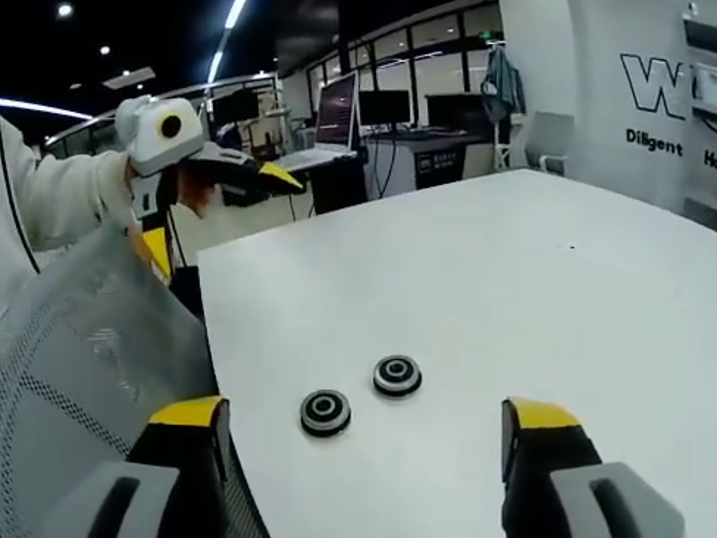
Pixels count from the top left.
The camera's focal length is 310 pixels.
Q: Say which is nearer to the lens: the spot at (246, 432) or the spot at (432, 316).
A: spot at (246, 432)
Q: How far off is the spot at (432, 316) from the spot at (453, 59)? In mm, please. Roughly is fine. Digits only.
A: 3906
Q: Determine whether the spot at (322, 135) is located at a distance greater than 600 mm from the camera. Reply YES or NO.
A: YES
